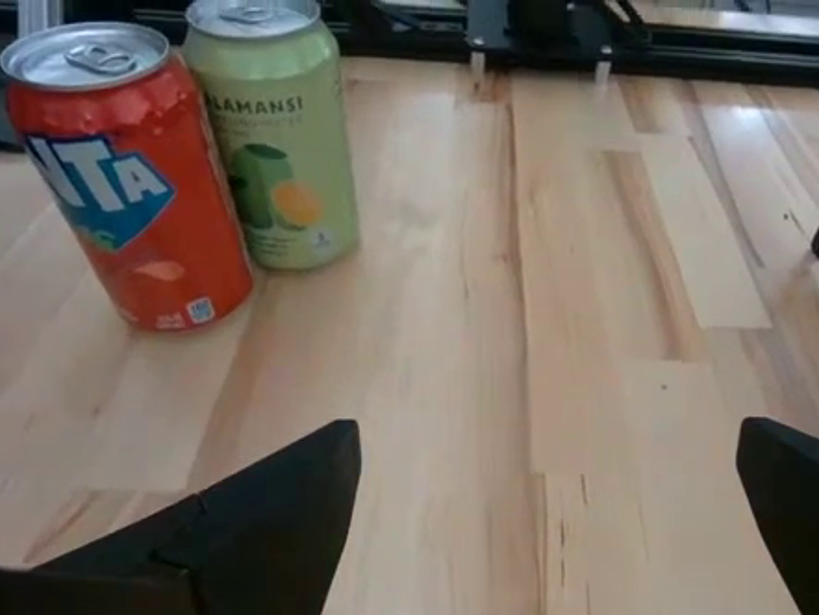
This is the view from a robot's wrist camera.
<question>Moving the red cola can near (102, 99) which way, right or left, would make it less off-centre in the picture?
(A) left (B) right</question>
<answer>(B) right</answer>
<question>To push the green can near (258, 49) off the farther of the photo's left and right edges, which side of it do I poke, right or left?
(A) left (B) right</question>
<answer>(A) left</answer>
<question>Project the centers of the red cola can near (102, 99) and the green can near (258, 49) onto the image's horizontal axis. Which end of the resulting interval, right or left, comes from the red cola can near (102, 99)?
(A) left (B) right</question>
<answer>(A) left</answer>
